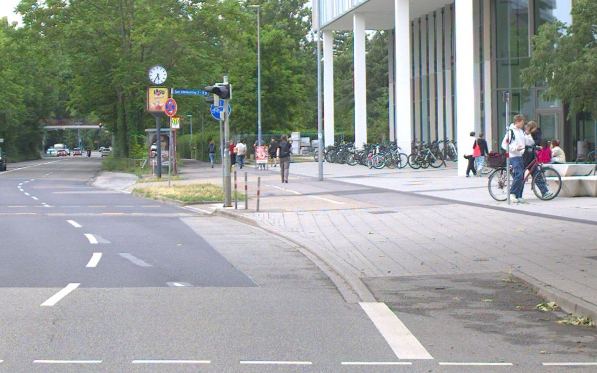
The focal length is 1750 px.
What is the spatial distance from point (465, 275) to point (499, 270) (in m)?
0.63

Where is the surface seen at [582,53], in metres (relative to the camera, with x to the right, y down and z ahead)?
(7.75, -3.62, 47.89)

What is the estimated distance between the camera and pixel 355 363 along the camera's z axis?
1233 centimetres

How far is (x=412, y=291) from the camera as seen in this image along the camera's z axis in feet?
59.0

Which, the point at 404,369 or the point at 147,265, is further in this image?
the point at 147,265

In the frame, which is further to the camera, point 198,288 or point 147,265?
point 147,265

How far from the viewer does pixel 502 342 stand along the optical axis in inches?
541

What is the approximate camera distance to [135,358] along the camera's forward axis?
12.4 m

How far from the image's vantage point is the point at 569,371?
39.2ft

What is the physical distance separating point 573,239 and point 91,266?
6965 millimetres

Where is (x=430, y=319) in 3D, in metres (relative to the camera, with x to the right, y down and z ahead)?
(1.16, 1.16, 15.46)

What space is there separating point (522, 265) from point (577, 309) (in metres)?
4.45

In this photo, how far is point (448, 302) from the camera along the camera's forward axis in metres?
16.9

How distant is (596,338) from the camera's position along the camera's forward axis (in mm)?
14064

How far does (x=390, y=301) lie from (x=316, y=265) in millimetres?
5421

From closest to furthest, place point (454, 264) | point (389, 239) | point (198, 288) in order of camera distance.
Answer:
point (198, 288) < point (454, 264) < point (389, 239)

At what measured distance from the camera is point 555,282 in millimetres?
18396

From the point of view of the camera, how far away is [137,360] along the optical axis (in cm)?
1235

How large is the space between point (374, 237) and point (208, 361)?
52.5ft

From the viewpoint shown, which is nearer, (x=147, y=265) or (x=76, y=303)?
(x=76, y=303)

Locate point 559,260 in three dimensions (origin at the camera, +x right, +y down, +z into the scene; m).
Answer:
(3.13, 0.88, 21.04)

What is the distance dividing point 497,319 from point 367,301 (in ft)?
6.68

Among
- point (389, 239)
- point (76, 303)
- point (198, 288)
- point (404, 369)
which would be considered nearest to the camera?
point (404, 369)
